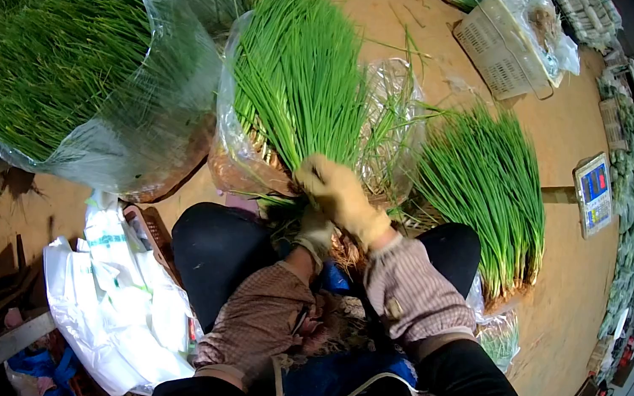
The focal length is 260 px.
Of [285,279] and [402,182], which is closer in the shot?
[285,279]

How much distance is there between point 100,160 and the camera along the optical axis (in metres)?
0.334

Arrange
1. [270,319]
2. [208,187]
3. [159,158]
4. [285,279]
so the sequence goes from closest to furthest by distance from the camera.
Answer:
[270,319] < [285,279] < [159,158] < [208,187]

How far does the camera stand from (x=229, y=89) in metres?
0.487

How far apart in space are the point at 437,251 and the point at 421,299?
0.175 meters

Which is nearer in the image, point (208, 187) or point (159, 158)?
point (159, 158)

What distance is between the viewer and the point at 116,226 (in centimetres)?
49.4

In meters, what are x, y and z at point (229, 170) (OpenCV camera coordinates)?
(-0.191, -0.061, 0.552)

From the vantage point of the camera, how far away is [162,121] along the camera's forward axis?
381 mm

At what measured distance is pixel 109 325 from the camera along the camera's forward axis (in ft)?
1.387

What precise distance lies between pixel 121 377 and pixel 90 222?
430 millimetres

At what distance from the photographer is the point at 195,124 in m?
0.516

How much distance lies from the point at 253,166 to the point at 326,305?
313 mm

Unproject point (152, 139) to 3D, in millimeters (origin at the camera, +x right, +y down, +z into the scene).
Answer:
(-293, -107, 393)

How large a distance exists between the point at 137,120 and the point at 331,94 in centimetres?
45.0

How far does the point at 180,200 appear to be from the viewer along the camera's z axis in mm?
694

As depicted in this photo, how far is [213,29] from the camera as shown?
0.553m

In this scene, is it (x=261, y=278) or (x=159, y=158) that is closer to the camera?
(x=261, y=278)

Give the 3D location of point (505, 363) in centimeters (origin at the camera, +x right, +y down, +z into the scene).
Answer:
(82.1, 68.8, 71.8)

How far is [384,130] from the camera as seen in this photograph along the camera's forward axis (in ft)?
2.674

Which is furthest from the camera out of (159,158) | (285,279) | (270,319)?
(159,158)

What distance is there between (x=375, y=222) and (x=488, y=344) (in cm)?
91.4

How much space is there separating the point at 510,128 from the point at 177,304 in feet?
3.453
